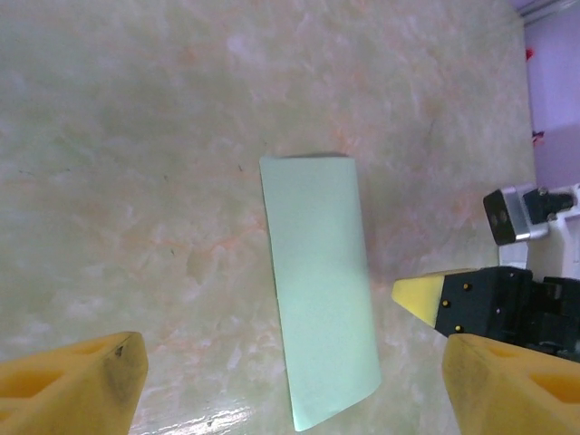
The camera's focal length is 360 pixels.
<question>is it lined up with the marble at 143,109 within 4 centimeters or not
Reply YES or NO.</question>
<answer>NO.</answer>
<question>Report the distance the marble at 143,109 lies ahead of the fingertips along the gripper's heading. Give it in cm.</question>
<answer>14.0 centimeters.</answer>
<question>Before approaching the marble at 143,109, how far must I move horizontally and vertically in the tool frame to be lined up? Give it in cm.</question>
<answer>Left: 8.9 centimeters, then up: 2.7 centimeters.</answer>
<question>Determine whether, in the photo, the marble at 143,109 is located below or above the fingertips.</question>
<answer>Above.</answer>
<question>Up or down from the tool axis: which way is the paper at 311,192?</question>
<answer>Down.</answer>
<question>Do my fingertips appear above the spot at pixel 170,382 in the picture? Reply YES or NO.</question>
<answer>YES.</answer>
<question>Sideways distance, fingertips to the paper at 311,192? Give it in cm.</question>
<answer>Right: 1.2 centimeters.</answer>
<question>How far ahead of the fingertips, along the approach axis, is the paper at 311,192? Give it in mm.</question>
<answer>190 millimeters.</answer>
